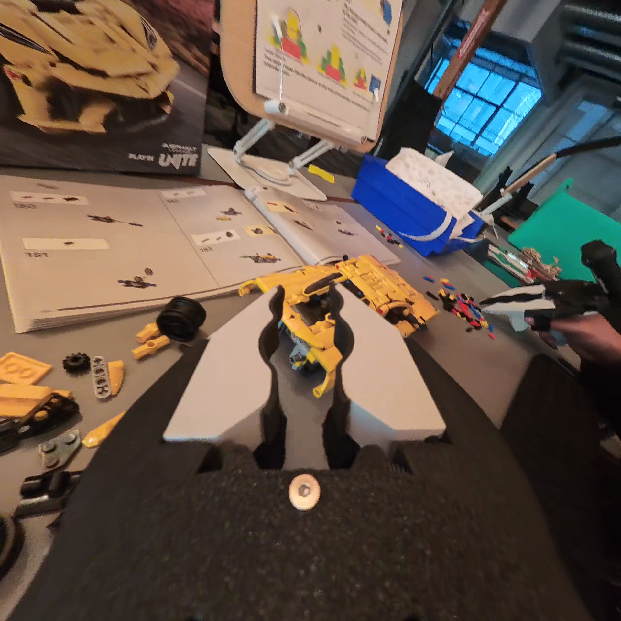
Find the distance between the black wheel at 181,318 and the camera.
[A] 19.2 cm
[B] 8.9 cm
A
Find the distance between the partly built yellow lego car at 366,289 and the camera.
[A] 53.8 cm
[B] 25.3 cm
B
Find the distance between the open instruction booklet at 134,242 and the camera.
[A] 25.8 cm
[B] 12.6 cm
A
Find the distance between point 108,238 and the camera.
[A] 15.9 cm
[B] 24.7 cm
B
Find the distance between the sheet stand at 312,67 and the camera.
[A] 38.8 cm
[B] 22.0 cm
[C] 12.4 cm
A
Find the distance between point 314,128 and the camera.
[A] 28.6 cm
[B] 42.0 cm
B
